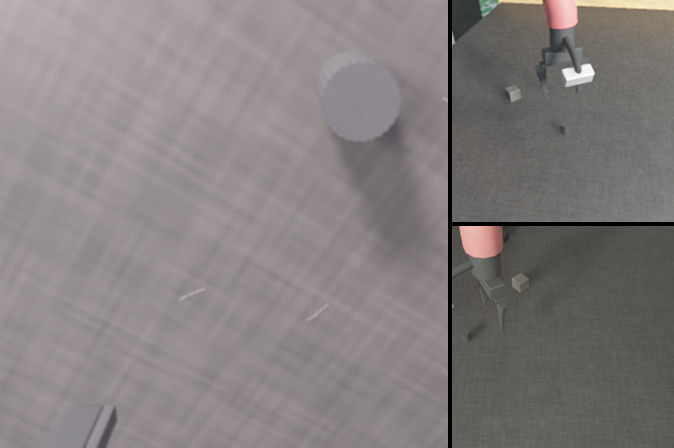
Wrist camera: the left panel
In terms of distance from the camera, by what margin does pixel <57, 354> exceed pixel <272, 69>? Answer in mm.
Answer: 38 mm
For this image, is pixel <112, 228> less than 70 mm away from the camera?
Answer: No
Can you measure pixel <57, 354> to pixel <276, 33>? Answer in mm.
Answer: 112 mm
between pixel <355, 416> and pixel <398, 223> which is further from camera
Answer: Pixel <355, 416>
